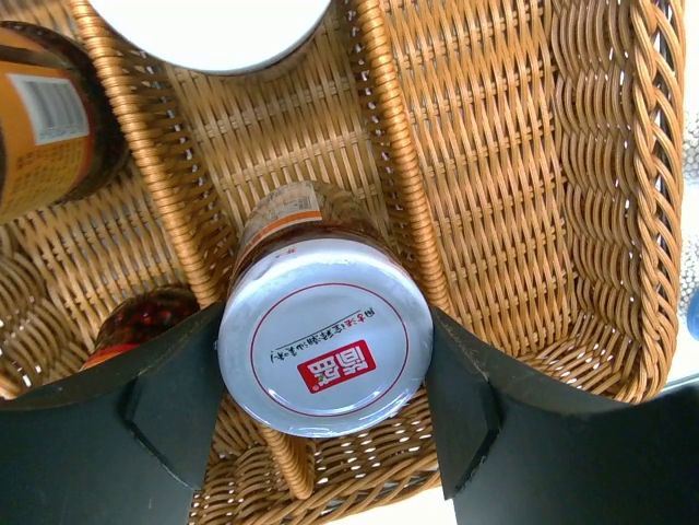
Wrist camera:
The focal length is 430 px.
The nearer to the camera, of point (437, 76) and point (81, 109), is point (81, 109).
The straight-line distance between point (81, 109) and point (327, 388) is 11.9 centimeters.
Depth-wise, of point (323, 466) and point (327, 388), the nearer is point (327, 388).
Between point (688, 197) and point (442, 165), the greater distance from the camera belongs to point (688, 197).
